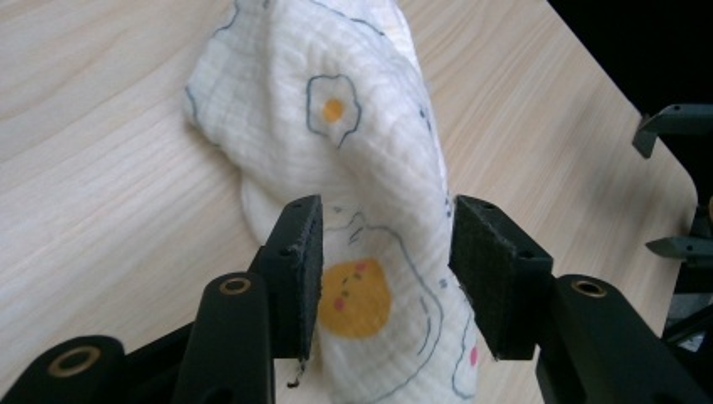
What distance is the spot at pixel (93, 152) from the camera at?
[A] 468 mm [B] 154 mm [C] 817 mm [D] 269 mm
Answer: [B]
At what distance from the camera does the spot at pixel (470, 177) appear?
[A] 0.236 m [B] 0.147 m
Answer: [A]
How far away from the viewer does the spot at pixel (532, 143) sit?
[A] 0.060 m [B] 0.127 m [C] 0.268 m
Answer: [C]
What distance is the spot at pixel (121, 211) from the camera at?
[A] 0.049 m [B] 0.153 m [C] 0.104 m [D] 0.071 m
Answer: [B]
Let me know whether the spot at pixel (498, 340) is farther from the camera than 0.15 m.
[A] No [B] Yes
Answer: [A]
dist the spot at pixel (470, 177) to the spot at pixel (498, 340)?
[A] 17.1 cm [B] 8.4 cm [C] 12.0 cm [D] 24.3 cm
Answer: [A]
